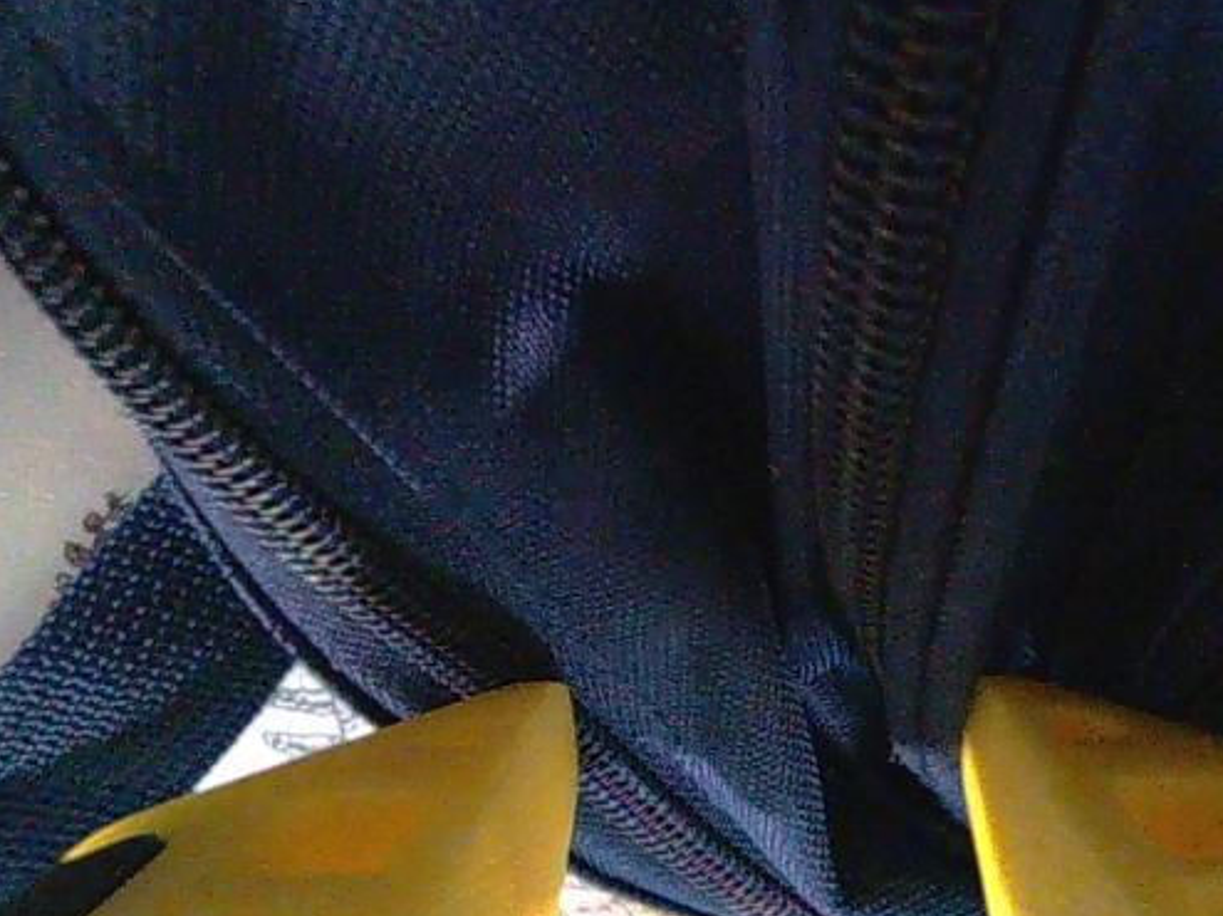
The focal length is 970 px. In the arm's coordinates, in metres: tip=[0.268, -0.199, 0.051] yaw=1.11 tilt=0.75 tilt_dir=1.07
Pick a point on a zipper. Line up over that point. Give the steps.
Zipper: at (909, 147)
Where the gripper would land: (774, 723)
Error right in the image ≈ 0.003 m
Error up in the image ≈ 0.057 m
Image right, in the arm's axes = (cos(yaw), sin(yaw)) = (cos(1.11), sin(1.11)) = (0.445, 0.896)
Image up, in the arm's axes = (-sin(yaw), cos(yaw)) = (-0.896, 0.445)
Move = error right × image right + error up × image up = 0.003 × (0.445, 0.896) + 0.057 × (-0.896, 0.445) = (-0.050, 0.028) m
New position = tip + move = (0.268, -0.199) + (-0.050, 0.028) = (0.218, -0.171) m
Distance to move = √((-0.050)² + 0.028²) = 0.057 m
Lined up already (within 0.02 m)? 0.057 ≥ 0.02, so no
